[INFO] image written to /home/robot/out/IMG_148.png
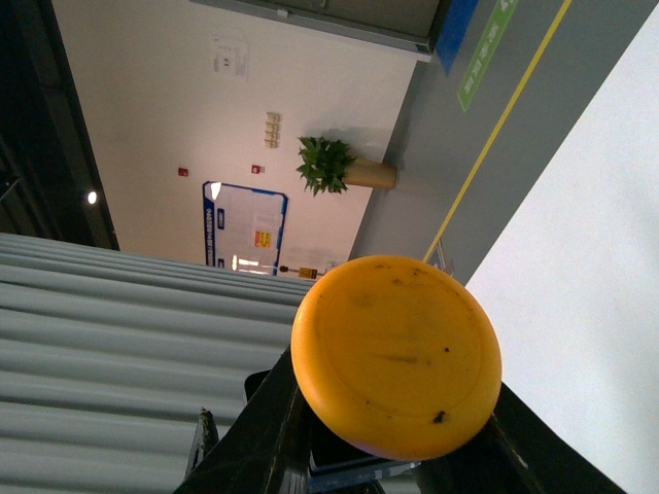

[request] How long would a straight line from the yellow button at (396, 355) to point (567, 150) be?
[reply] ~48.4 cm
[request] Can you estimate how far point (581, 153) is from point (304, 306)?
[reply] ~46.7 cm
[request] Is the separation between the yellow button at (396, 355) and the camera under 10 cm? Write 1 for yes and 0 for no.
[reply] 1
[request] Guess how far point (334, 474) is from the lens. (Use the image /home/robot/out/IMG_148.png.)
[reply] ~8.5 cm
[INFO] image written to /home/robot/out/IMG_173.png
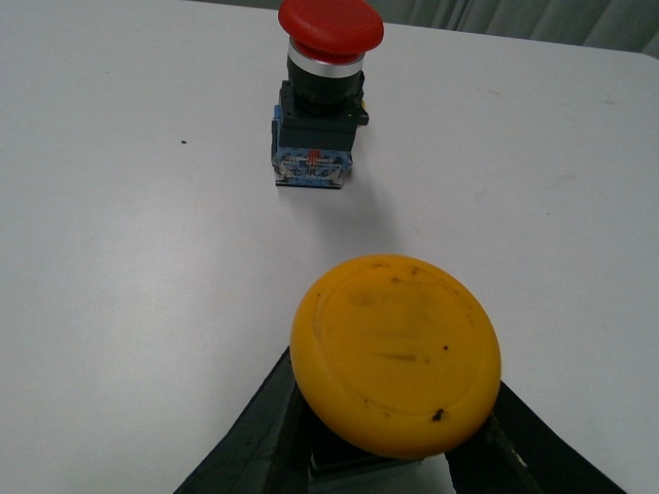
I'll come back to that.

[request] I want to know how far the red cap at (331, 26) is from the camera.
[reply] ~13.6 cm
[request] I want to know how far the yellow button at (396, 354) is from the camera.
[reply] ~6.7 cm
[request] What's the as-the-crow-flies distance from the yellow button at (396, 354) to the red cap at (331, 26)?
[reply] ~11.6 cm
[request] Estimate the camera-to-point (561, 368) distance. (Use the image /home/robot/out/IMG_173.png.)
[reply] ~16.3 cm
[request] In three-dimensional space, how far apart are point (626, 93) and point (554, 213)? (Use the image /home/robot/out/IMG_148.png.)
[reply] ~13.7 cm
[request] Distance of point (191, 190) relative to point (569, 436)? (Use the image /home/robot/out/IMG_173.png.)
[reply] ~17.9 cm
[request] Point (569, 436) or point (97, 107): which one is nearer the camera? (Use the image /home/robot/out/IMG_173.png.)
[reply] Point (569, 436)
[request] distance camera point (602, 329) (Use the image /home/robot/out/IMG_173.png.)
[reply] ~17.8 cm
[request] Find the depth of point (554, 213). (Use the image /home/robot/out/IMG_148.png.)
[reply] ~46.6 cm
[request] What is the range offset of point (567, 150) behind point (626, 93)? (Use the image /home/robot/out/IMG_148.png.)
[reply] ~7.2 cm
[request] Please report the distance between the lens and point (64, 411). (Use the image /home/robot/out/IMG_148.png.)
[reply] ~159.7 cm
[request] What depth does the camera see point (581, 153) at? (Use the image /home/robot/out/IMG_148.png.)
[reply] ~43.3 cm
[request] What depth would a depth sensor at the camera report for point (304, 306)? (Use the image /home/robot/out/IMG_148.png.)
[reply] ~7.2 cm
